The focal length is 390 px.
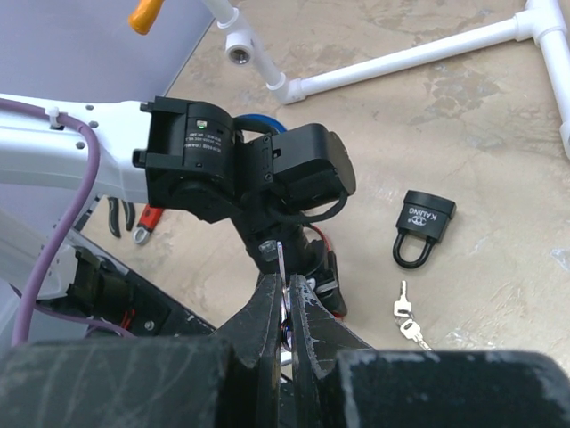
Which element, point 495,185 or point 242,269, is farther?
point 242,269

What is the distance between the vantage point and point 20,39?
66.0 centimetres

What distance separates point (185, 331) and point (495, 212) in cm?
43.0

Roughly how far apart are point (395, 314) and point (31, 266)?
1.331ft

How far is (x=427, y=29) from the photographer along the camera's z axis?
1.882ft

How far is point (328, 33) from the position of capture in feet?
2.192

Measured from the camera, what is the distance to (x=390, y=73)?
1.867 feet

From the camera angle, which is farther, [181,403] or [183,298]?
[183,298]

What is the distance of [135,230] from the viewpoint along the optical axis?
671 mm

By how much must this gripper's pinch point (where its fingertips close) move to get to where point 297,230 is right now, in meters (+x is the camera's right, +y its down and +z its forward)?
(0.010, -0.013, 0.212)

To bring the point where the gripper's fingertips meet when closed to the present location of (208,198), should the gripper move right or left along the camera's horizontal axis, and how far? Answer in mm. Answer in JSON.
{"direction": "left", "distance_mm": 57}

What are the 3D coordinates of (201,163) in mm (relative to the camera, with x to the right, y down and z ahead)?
(-57, -35, 268)

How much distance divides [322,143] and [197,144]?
0.092 meters

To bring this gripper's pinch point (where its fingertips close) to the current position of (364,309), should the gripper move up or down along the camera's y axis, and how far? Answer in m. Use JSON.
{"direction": "down", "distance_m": 0.084}

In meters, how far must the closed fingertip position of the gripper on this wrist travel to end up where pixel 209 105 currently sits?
0.188

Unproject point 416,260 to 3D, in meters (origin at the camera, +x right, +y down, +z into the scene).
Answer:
(0.149, 0.053, 0.435)

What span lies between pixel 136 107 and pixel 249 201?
0.109 m

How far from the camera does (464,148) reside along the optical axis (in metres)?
0.473

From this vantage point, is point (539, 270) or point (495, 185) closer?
point (539, 270)

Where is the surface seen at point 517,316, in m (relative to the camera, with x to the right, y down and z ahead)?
(0.232, 0.103, 0.377)

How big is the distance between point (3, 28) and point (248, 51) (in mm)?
443

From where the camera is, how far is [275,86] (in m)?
0.600

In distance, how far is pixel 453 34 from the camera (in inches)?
21.62

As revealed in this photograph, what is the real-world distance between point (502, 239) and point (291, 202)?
248 millimetres

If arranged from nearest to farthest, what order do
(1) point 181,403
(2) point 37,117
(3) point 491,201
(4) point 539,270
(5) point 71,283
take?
(1) point 181,403 → (2) point 37,117 → (4) point 539,270 → (3) point 491,201 → (5) point 71,283

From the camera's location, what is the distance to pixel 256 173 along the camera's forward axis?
0.306m

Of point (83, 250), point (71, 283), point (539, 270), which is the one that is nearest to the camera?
point (539, 270)
